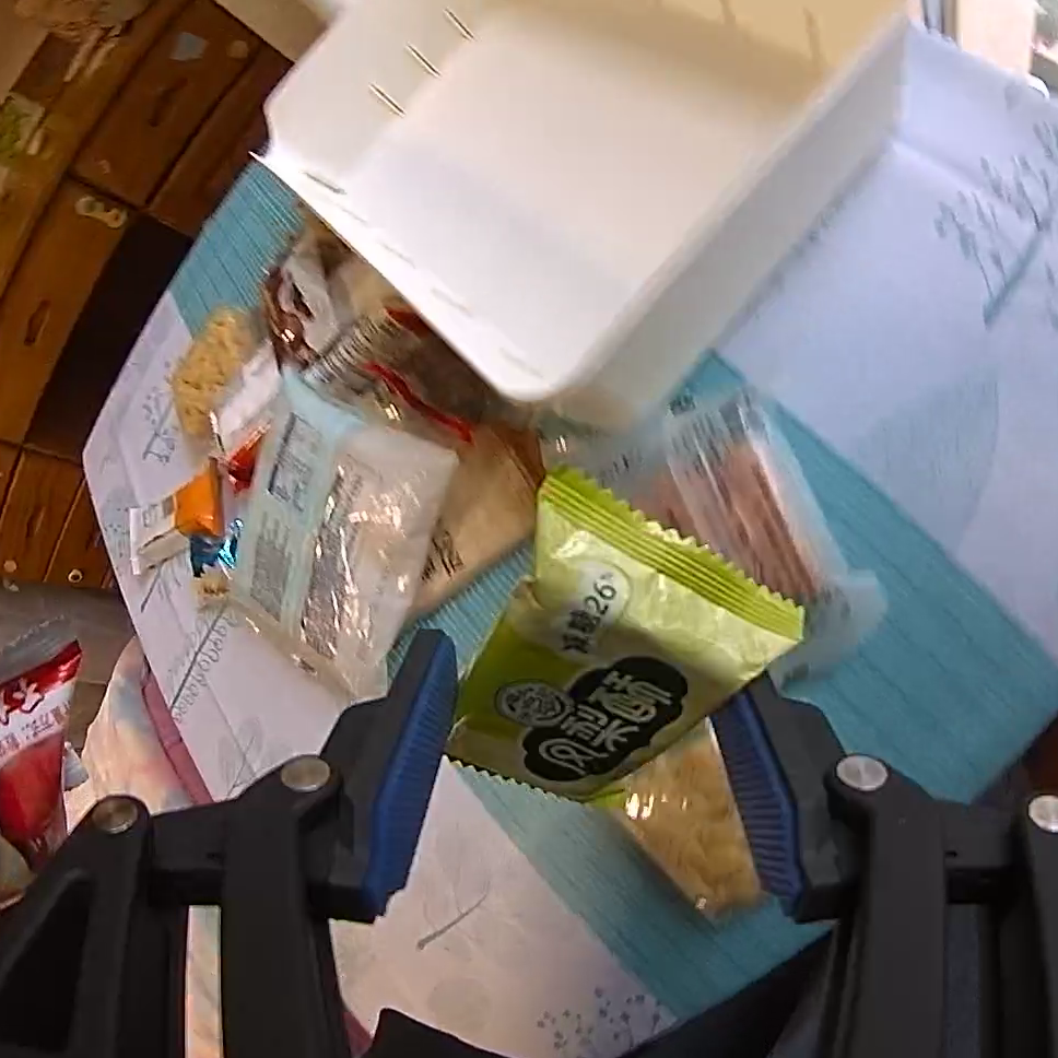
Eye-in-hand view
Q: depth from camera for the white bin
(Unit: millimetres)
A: 347 millimetres
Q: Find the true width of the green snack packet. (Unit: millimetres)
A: 37 millimetres
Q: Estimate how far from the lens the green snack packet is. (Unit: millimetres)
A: 92 millimetres
